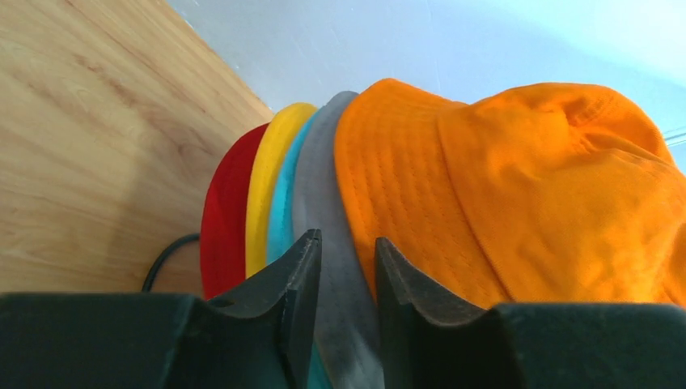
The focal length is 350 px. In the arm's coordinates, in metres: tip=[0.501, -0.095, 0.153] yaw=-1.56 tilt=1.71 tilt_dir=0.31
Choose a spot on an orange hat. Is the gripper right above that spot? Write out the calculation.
Orange hat: at (520, 186)
Where the gripper would land: (347, 241)
Offset right in the image ~ 0.010 m
Offset up in the image ~ 0.010 m
Image right, in the arm's axes = (cos(yaw), sin(yaw)) = (cos(-1.56), sin(-1.56)) = (0.011, -1.000)
Image up, in the arm's axes = (-sin(yaw), cos(yaw)) = (1.000, 0.011)
Move = offset right * image right + offset up * image up = 0.010 * (0.011, -1.000) + 0.010 * (1.000, 0.011) = (0.010, -0.010) m
Target = tip + move = (0.501, -0.095) + (0.010, -0.010) = (0.511, -0.105) m
Distance to move = sqrt(0.010**2 + (-0.010)**2) = 0.014 m
Lined up (within 0.02 m)? 0.014 < 0.02, so yes
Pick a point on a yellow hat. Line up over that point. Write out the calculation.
Yellow hat: at (286, 123)
Where the gripper would land: (347, 241)
Offset right in the image ~ -0.041 m
Offset up in the image ~ 0.064 m
Image right, in the arm's axes = (cos(yaw), sin(yaw)) = (cos(-1.56), sin(-1.56)) = (0.011, -1.000)
Image up, in the arm's axes = (-sin(yaw), cos(yaw)) = (1.000, 0.011)
Move = offset right * image right + offset up * image up = -0.041 * (0.011, -1.000) + 0.064 * (1.000, 0.011) = (0.064, 0.042) m
Target = tip + move = (0.501, -0.095) + (0.064, 0.042) = (0.565, -0.053) m
Distance to move = sqrt(0.064**2 + 0.042**2) = 0.077 m
Lined up already (within 0.02 m)? 0.077 >= 0.02, so no
